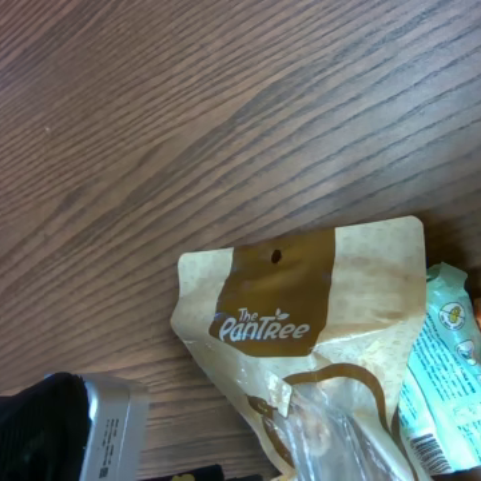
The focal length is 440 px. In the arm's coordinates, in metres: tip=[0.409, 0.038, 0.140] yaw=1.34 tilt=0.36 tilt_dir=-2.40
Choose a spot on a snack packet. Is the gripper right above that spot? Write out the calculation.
Snack packet: pixel (298, 313)
Spot straight below the gripper: (369, 266)
Gap right in the image ≈ -0.031 m
Gap up in the image ≈ -0.025 m
Image right, in the arm's axes = (cos(yaw), sin(yaw)) = (cos(1.34), sin(1.34)) = (0.229, 0.973)
Image up, in the arm's axes = (-sin(yaw), cos(yaw)) = (-0.973, 0.229)
Move = gap right × image right + gap up × image up = -0.031 × (0.229, 0.973) + (-0.025) × (-0.973, 0.229) = (0.017, -0.036) m
Goal = tip + move = (0.409, 0.038) + (0.017, -0.036) = (0.426, 0.002) m
Distance to move = √(0.017² + (-0.036)²) = 0.040 m
Lined up (within 0.02 m)? 0.040 ≥ 0.02, so no
